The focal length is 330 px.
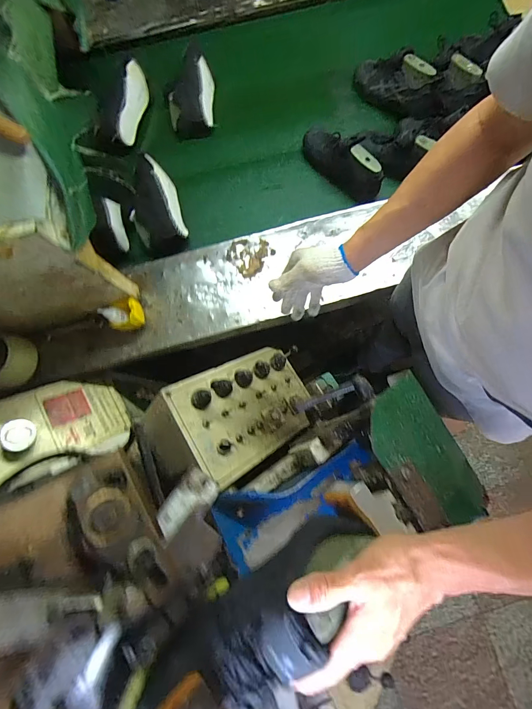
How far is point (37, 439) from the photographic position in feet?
2.381

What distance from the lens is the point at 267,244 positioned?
0.820m

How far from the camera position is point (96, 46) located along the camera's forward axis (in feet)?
3.185

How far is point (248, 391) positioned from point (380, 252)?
42.8 centimetres

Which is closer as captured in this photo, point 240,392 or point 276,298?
point 276,298

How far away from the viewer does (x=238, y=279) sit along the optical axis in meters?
0.819

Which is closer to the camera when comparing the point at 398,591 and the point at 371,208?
the point at 398,591

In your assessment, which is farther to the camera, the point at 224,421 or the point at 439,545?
the point at 224,421

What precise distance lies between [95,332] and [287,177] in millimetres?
663

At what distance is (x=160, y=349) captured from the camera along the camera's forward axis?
0.803 m

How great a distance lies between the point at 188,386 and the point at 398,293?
464mm

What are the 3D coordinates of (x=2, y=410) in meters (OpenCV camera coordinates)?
(-0.540, 0.109, 0.735)

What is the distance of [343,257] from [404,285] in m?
0.191

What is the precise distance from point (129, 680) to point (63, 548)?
12.5cm

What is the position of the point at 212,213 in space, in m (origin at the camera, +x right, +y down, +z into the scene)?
(-0.147, -0.404, 0.914)

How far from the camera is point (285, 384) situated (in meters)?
0.836

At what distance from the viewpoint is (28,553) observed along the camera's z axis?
0.987ft

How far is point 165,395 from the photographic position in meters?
0.673

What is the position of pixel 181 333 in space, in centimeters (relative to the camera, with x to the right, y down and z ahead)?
(-19.6, -5.7, 79.8)

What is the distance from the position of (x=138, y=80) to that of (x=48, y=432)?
961 mm

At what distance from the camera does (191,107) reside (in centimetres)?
91.3

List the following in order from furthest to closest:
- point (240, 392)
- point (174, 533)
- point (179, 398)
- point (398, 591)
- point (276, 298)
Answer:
point (240, 392) > point (179, 398) > point (276, 298) > point (174, 533) > point (398, 591)

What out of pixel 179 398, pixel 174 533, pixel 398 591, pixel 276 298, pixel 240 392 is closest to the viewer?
pixel 398 591
